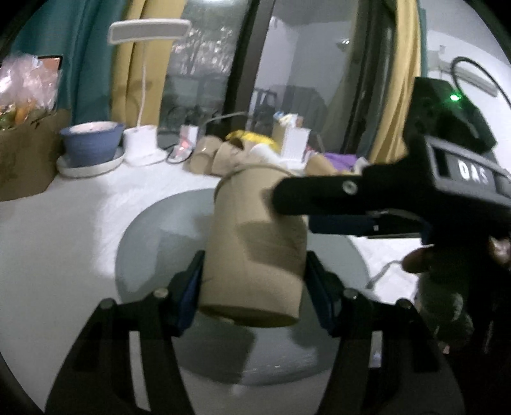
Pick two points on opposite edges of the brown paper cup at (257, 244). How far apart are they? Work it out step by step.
True size ≈ 5.4 cm
Edge pixels: (208, 238), (306, 251)
Size in pixels = √((306 - 208)² + (251 - 238)²) = 99 px
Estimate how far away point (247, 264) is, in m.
0.09
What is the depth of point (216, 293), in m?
0.08
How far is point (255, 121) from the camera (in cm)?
72.0
